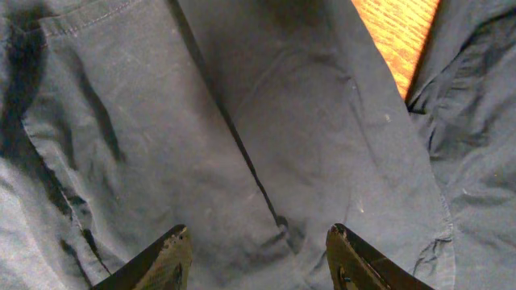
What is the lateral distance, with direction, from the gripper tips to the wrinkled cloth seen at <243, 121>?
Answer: left 0.013 meters
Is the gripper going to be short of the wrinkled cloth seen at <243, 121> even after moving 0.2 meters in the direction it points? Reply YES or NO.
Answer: NO
